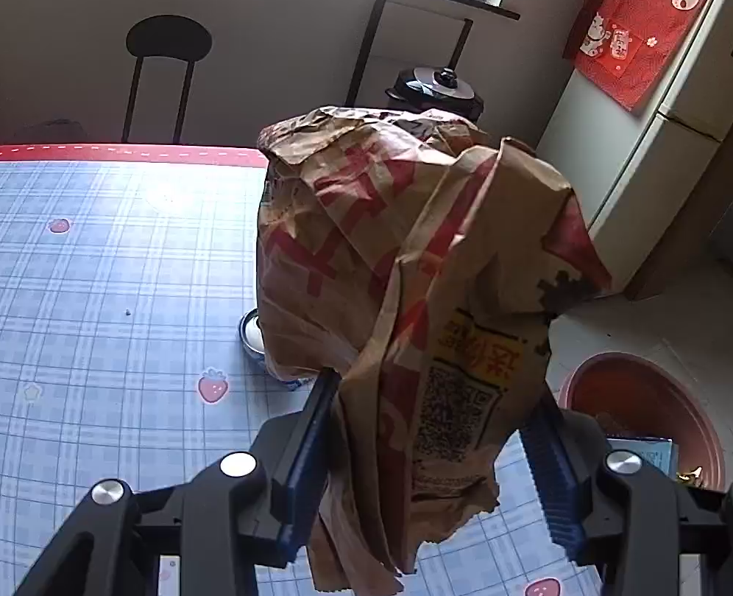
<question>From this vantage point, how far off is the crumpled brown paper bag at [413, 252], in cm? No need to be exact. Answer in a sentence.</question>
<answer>It's about 9 cm away.</answer>
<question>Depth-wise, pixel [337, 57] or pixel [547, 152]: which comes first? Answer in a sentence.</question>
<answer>The closer one is pixel [337, 57].</answer>
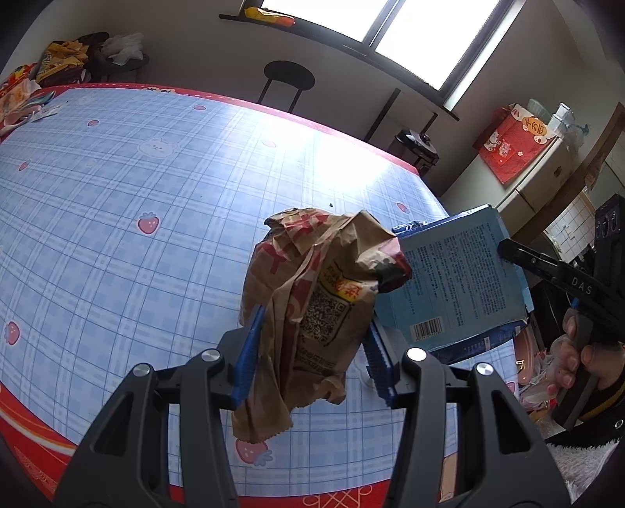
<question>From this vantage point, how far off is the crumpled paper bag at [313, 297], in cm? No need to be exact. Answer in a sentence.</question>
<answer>It's about 10 cm away.</answer>
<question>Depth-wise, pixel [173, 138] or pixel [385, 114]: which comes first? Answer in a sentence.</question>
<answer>The closer one is pixel [173, 138].</answer>
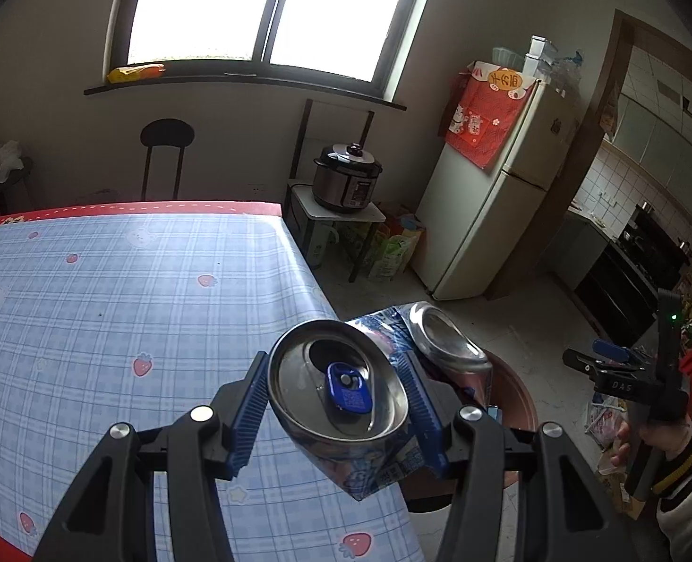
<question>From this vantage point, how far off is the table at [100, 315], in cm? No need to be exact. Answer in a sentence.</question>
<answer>It's about 29 cm away.</answer>
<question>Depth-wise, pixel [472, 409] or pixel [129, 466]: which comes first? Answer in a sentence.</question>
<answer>The closer one is pixel [129, 466].</answer>
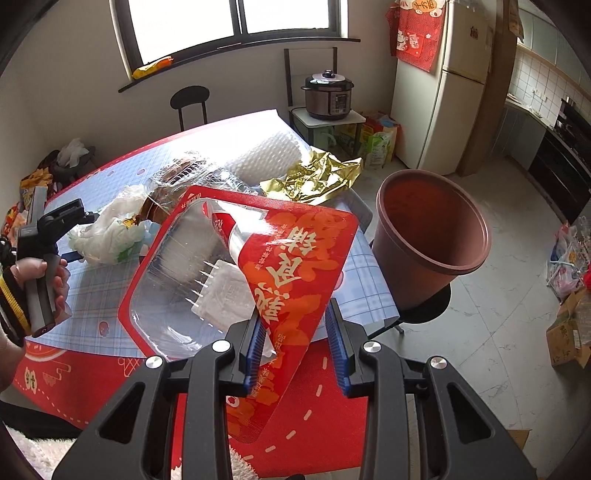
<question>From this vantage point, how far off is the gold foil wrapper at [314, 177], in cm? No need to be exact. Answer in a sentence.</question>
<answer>It's about 33 cm away.</answer>
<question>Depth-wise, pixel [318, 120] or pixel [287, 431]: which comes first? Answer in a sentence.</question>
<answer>The closer one is pixel [287, 431].</answer>
